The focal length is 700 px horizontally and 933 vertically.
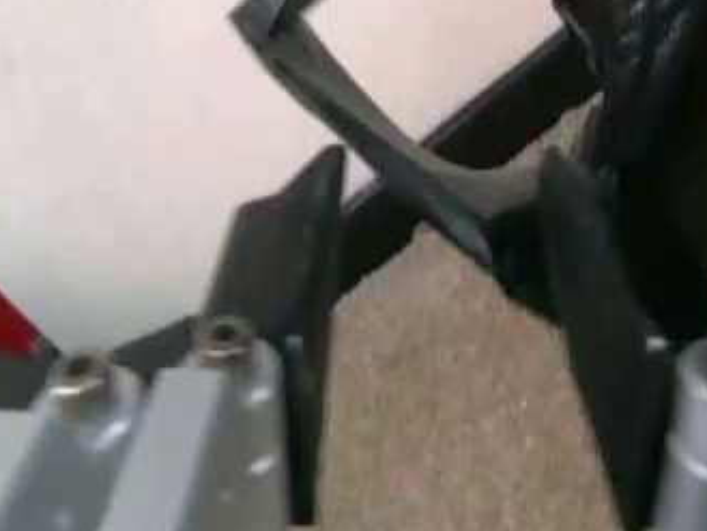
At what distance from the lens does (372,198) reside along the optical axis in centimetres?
51.3

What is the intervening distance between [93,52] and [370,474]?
265 mm

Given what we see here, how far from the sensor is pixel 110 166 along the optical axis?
480mm

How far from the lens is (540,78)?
485 mm

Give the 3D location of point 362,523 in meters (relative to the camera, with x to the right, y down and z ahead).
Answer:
(0.007, 0.119, 0.439)

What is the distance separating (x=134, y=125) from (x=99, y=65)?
0.124 feet

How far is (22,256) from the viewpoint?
50.6 centimetres

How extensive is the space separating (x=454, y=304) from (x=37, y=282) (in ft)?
0.992

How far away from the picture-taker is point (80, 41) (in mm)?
433

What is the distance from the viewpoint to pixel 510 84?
1.591 feet

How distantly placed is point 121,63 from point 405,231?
21.9 centimetres

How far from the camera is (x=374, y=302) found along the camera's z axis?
52.6 centimetres

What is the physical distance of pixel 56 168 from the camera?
47.4 cm

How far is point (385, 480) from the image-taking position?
0.445 m

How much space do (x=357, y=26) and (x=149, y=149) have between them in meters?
0.154

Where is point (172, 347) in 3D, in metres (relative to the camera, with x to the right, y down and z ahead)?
(-0.134, 0.046, 0.537)

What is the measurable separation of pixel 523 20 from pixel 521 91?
1.53 inches

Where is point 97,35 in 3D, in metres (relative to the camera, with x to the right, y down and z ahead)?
(-0.157, -0.107, 0.433)
